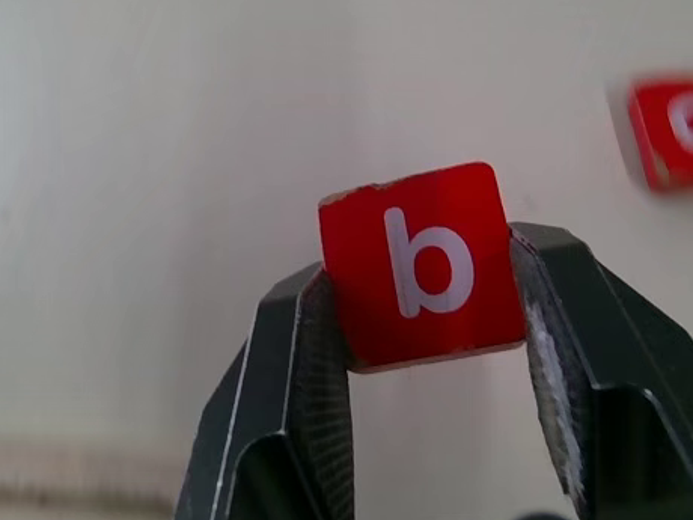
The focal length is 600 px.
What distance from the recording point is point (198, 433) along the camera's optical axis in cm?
7.0

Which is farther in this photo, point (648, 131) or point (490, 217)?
point (648, 131)

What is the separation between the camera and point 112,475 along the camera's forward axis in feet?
0.470

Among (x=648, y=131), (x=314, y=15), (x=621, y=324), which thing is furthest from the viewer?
(x=314, y=15)

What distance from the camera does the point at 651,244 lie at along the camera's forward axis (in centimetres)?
14.5

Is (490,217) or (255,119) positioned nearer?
(490,217)

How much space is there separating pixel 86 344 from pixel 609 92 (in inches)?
6.34

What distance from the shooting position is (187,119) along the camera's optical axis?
18.9cm

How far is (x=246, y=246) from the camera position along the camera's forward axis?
17.1cm

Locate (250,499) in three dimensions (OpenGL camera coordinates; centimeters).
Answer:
(-1.0, -2.6, -6.5)

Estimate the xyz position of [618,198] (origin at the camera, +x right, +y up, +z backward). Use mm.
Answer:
(70, 16, -150)

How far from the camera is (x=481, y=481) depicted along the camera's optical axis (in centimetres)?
12.0

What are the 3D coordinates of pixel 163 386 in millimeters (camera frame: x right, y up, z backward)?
(-47, -33, -154)

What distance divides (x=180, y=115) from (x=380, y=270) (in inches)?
4.53

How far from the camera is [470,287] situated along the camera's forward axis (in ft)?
0.331

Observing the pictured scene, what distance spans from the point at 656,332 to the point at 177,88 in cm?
16.8

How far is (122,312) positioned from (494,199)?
11.2 centimetres

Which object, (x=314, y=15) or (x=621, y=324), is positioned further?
(x=314, y=15)

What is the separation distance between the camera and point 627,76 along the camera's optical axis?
0.538 ft

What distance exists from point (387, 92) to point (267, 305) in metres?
0.109

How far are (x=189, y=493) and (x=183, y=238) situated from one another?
119mm

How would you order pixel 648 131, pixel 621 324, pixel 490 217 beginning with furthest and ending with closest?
pixel 648 131 → pixel 490 217 → pixel 621 324

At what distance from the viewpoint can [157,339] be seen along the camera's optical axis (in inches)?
6.39
